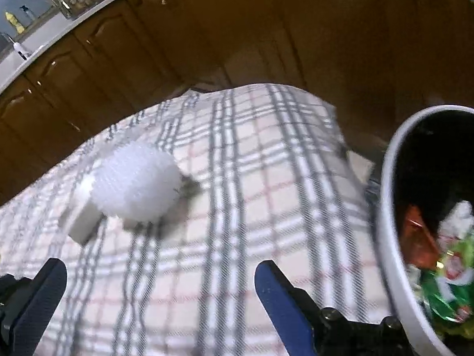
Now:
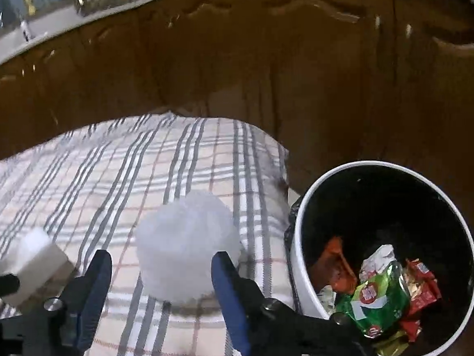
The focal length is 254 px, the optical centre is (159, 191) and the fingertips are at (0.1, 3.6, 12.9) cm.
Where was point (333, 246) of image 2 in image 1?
[412, 216]
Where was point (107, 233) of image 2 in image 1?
[151, 258]
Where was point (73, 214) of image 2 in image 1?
[108, 240]
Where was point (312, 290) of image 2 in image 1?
[409, 288]
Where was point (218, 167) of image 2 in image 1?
[266, 147]
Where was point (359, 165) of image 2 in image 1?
[429, 112]
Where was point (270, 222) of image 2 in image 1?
[348, 211]
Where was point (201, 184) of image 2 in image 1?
[251, 175]
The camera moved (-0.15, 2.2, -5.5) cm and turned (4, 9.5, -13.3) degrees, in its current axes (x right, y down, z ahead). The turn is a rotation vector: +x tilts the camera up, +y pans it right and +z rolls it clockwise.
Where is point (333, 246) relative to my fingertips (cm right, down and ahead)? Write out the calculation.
In image 1: (412, 216)
Lens distortion: too large to triangulate
Estimated depth ≈ 22.3 cm
Right of the camera ≈ 18.9 cm
Down from the camera ≈ 6.0 cm
Offset = (right, down, depth) - fingertips = (18.9, 6.0, 22.3) - (0.1, 3.6, 12.9) = (18.8, 2.4, 9.4) cm
Between the fingers? no
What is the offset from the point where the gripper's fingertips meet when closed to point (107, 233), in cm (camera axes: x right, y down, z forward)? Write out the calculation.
In image 1: (151, 258)
Lens distortion: small
Without the rotation = (151, 258) rotated by (-4, -9.5, 13.3) degrees = (90, 270)
Parallax in y = 270 - 233 = 37 px
Pixels from centre = 270 - 191 = 79 px
Depth = (focal length * move down - pixels from centre * move ahead) / parallax = (254 * 2.2 - 79 * (-5.5)) / 37 = (558.8 - (-434.5)) / 37 = 993.3 / 37 = 26.8 cm
Right of the camera = (x - centre x) * depth / focal length = (107 - 159) * 26.8 / 254 = -5.5 cm
Down from the camera = (y - centre y) * depth / focal length = (233 - 191) * 26.8 / 254 = 4.4 cm
Offset = (right, down, depth) - fingertips = (-5.5, 4.4, 26.8) - (0.1, 3.6, 12.9) = (-5.6, 0.8, 13.9) cm
Between the fingers? no
